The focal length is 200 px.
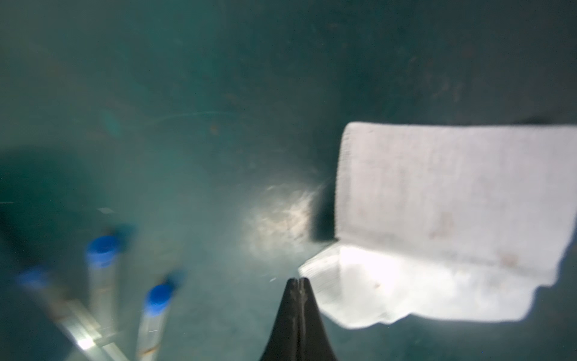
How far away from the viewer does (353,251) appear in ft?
0.317

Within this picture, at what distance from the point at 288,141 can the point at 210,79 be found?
0.045 metres

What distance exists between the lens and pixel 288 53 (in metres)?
0.082

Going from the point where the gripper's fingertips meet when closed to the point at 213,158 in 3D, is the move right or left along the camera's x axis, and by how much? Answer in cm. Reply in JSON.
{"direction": "left", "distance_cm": 4.8}

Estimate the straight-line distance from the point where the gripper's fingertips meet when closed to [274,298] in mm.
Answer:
53

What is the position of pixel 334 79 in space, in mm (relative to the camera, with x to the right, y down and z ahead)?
(16, -36, 81)

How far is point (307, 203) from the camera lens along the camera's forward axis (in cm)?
10.4

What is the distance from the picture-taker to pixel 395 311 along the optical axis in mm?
102

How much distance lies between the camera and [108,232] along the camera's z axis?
15.6cm

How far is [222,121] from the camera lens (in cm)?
9.9

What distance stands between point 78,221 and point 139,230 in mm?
63

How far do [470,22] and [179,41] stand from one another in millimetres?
113

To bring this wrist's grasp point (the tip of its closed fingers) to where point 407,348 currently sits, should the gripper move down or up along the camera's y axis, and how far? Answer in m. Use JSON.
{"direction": "down", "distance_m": 0.047}

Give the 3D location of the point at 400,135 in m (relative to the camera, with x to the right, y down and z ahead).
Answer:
(0.041, -0.015, 0.079)

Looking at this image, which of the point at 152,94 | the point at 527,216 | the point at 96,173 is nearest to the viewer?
the point at 527,216

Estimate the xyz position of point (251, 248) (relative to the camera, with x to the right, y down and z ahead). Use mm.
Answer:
(-26, 42, 125)

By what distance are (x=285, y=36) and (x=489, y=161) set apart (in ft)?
0.285

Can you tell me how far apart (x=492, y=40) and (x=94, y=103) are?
0.185 metres

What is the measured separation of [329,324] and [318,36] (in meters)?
0.150

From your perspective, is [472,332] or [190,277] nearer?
[472,332]

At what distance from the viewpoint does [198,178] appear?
0.379 feet

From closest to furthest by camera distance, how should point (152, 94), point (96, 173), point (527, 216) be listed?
1. point (527, 216)
2. point (152, 94)
3. point (96, 173)

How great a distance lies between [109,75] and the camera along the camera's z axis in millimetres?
106

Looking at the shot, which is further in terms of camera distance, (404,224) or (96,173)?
(96,173)

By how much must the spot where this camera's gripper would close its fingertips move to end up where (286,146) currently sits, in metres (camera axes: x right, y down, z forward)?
(-0.009, -0.064, 0.001)

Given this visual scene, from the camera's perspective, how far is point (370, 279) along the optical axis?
0.098 metres

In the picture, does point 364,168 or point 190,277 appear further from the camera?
point 190,277
